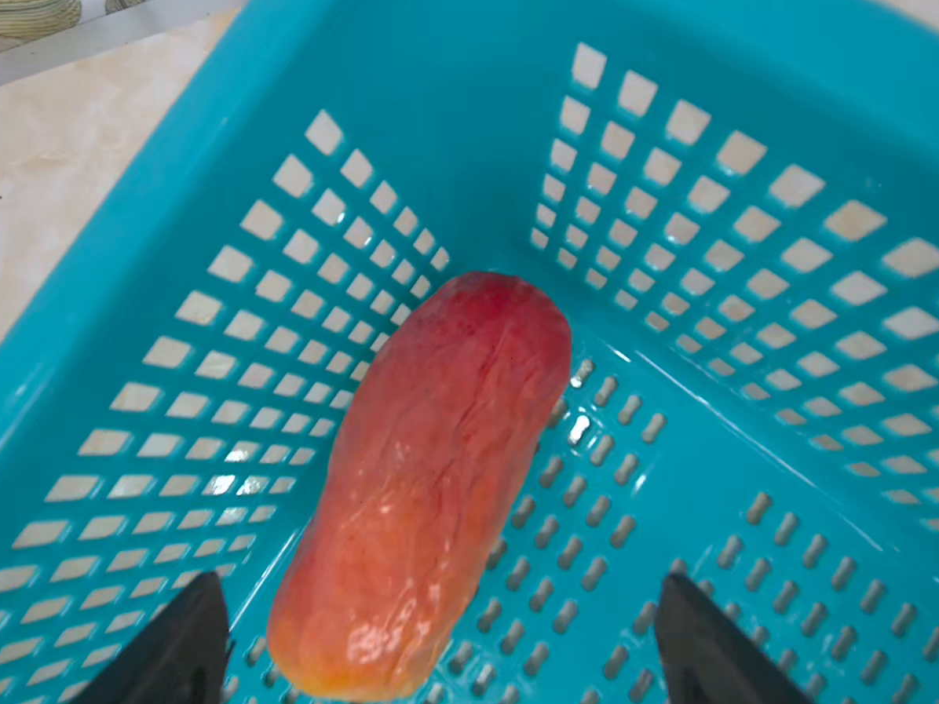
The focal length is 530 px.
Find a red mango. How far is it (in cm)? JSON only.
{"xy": [424, 489], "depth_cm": 12.9}
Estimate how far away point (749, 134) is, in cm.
8.7
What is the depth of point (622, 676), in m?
0.155
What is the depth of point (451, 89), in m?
0.113
